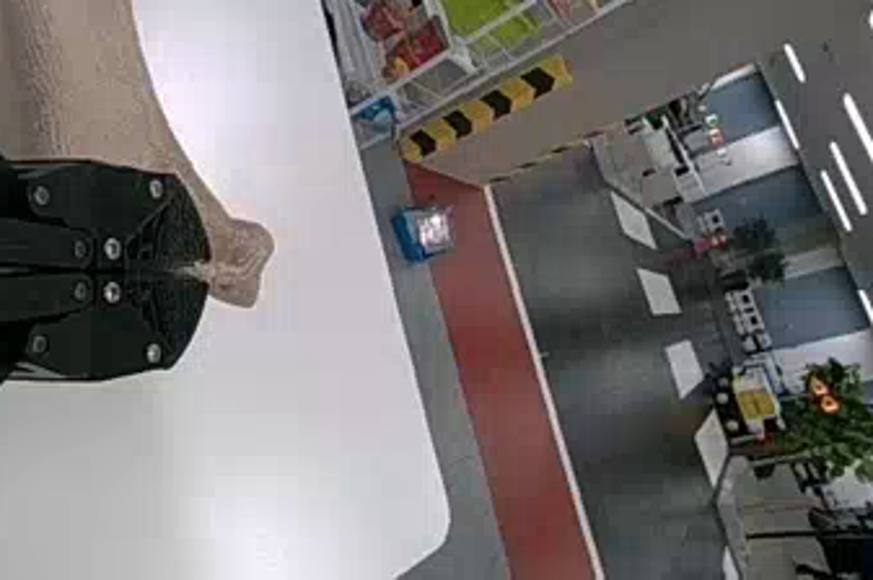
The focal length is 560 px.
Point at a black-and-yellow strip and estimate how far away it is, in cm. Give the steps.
Location: (545, 78)
Edge pixels: (402, 153), (565, 67)
Apparent size = √((565 − 402)² + (153 − 67)²) = 184 px
True size ≈ 79.7 cm
Depth = focal length × true size ÷ apparent size = 560 × 79.7 ÷ 184 = 242.6 cm
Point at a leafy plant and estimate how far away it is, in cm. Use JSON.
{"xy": [832, 433], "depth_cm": 711.0}
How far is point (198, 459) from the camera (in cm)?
39.9
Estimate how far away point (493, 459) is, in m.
2.383
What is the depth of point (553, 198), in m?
4.475
